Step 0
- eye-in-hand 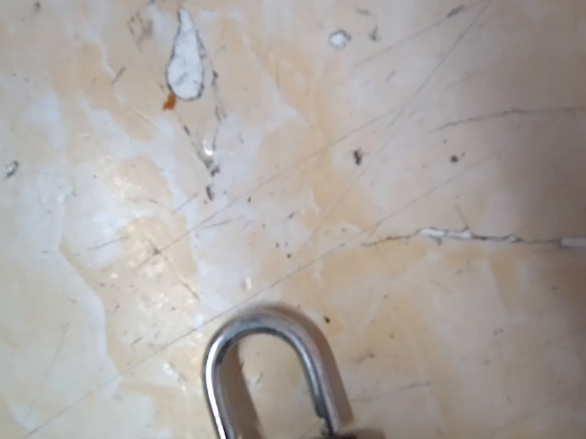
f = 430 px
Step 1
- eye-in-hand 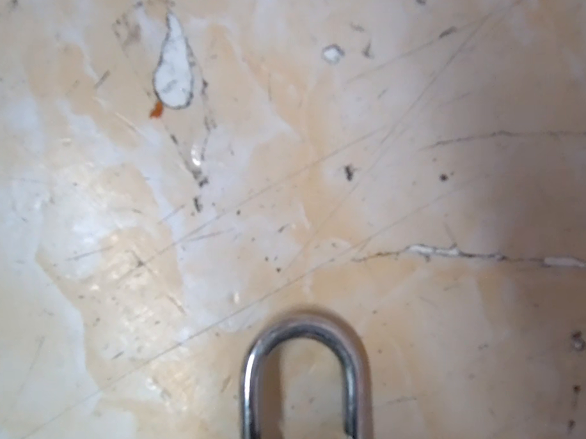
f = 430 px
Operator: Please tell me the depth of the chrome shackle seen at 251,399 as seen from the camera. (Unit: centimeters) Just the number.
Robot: 9.0
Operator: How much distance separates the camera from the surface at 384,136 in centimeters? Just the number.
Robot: 9.1
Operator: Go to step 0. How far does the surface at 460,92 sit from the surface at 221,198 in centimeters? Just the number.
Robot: 5.3
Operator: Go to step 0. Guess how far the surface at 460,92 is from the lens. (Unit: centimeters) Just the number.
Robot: 8.9
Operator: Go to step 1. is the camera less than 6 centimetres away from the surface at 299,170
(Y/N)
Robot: N
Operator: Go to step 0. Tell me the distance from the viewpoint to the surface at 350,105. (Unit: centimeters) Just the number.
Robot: 9.2
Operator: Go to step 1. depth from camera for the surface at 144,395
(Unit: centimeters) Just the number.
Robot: 9.4
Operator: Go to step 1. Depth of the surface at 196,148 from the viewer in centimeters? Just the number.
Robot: 9.3
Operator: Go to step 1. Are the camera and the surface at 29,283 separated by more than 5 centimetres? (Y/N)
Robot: Y
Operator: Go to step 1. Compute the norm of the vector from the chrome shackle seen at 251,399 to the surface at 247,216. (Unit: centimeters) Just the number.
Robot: 3.7
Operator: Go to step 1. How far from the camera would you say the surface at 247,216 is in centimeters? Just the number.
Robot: 9.3
